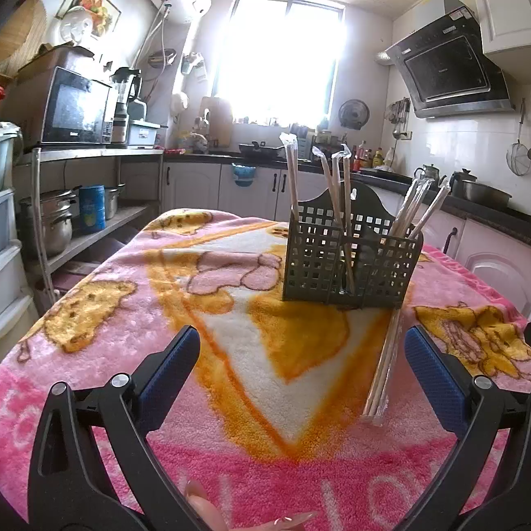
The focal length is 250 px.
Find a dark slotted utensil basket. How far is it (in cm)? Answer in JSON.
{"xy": [383, 262], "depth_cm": 31.8}
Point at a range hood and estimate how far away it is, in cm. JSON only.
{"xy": [449, 78], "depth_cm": 99.9}
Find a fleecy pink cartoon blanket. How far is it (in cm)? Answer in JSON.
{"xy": [263, 422], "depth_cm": 15.9}
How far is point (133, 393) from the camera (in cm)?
6.0
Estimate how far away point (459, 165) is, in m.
1.22
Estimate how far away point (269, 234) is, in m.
0.59
